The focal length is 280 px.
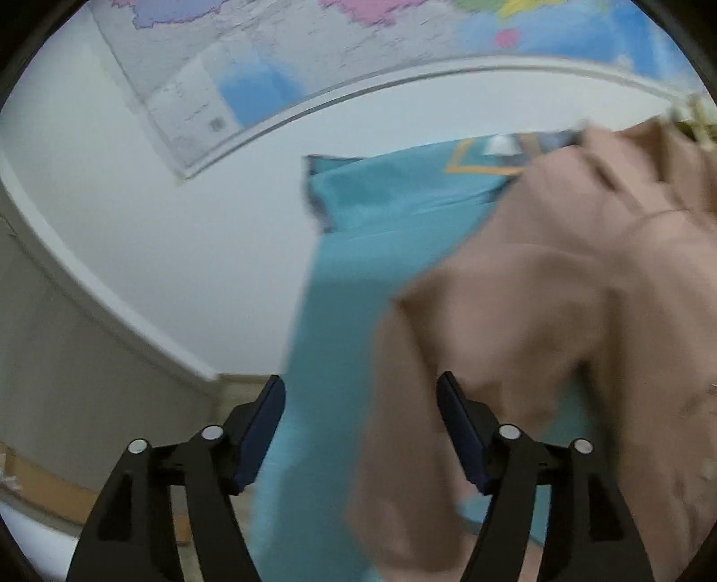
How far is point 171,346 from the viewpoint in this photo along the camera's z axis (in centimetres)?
79.8

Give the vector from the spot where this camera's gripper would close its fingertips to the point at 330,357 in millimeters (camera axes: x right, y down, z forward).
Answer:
(-21, 4, 59)

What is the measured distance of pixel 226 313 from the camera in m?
0.596

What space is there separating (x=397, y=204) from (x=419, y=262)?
0.367ft

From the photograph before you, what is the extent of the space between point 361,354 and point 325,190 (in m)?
0.229

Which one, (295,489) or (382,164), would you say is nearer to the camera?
(295,489)

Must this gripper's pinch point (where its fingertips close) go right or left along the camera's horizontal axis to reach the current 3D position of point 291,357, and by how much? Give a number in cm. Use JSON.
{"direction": "left", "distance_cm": 5.2}

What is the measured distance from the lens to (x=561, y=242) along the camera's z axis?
15.6cm

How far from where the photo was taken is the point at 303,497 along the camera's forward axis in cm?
13.1

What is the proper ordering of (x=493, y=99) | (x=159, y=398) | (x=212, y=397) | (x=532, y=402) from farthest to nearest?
(x=212, y=397), (x=159, y=398), (x=493, y=99), (x=532, y=402)

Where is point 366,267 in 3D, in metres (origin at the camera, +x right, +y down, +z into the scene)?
(0.005, -0.031, 0.241)

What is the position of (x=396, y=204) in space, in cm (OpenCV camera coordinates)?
(4.2, -11.3, 30.1)

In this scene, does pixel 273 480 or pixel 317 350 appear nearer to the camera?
pixel 273 480

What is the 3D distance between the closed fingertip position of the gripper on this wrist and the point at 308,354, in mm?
76

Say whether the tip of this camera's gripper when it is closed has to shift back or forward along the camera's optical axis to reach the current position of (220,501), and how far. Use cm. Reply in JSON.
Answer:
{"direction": "back", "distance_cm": 8.4}

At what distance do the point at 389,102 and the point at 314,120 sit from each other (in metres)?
0.088

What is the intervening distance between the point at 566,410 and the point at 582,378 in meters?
0.022

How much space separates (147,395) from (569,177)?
120.9 centimetres

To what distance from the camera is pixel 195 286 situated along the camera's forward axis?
521 mm

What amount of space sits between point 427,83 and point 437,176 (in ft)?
0.371

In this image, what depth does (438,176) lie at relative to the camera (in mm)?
285

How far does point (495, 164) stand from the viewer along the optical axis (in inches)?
10.27

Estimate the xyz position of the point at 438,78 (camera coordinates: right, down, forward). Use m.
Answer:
(0.083, -0.240, 0.211)

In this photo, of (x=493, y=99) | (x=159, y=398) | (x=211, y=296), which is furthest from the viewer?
(x=159, y=398)

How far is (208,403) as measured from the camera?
1027 millimetres

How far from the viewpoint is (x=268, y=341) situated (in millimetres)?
678
